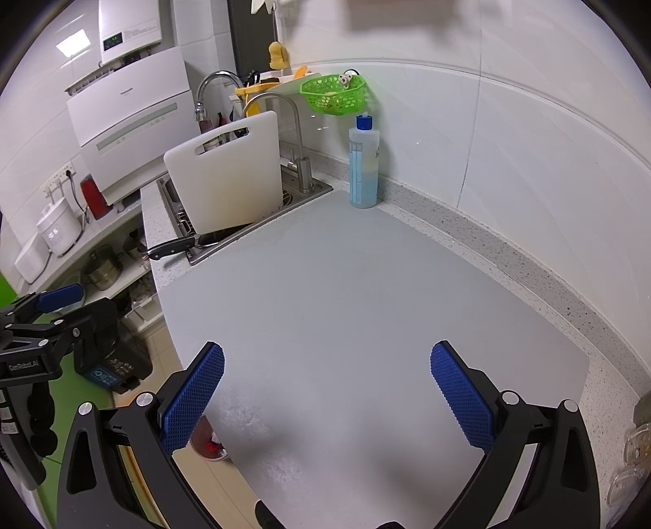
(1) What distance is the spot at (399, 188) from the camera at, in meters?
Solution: I'd say 0.518 m.
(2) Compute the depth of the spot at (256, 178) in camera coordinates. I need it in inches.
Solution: Maybe 20.4 in.
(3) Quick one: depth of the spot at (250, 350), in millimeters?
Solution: Looks like 341 mm.
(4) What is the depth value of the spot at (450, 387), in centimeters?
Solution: Around 8.7 cm.
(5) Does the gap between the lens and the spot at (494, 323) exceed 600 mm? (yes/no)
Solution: No
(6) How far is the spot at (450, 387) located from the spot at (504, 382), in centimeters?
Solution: ~29.2 cm
